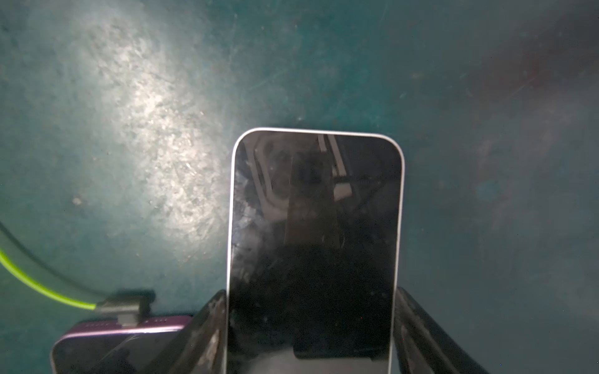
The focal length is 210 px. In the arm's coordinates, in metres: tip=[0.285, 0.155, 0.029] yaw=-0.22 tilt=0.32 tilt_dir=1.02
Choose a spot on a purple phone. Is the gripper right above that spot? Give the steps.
Purple phone: at (98, 344)
Going straight down, the gripper lands at: (306, 302)
Error right in the picture ≈ -0.103 m
Error up in the picture ≈ -0.027 m
Picture right, in the arm's axes = (cos(yaw), sin(yaw)) = (cos(-0.22), sin(-0.22)) = (0.976, -0.218)
Picture up, in the arm's axes = (-sin(yaw), cos(yaw)) = (0.218, 0.976)
Move = error right * picture right + error up * picture up = -0.103 * (0.976, -0.218) + (-0.027) * (0.218, 0.976) = (-0.106, -0.004) m
Goal = tip + move = (0.285, 0.155) + (-0.106, -0.004) = (0.179, 0.151) m
Length of the move = sqrt((-0.106)^2 + (-0.004)^2) = 0.106 m
Lined up (within 0.02 m)? 0.106 >= 0.02, so no
